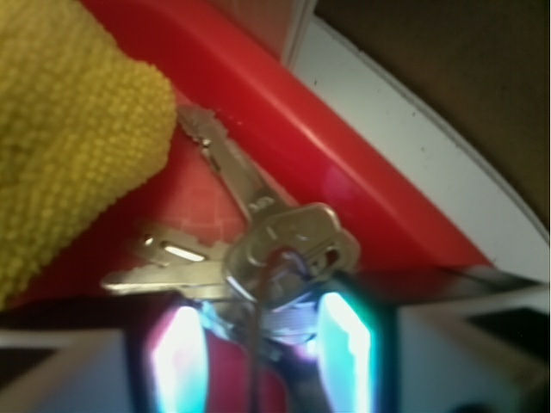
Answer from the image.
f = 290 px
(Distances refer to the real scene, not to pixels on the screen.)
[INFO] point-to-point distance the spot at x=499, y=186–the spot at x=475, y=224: 0.019 meters
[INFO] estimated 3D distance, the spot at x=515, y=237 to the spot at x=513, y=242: 0.002 meters
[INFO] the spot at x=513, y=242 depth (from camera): 0.086 meters
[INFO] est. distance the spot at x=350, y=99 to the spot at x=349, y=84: 0.005 meters
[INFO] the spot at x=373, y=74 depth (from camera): 0.091 meters
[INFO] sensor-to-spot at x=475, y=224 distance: 0.085 meters
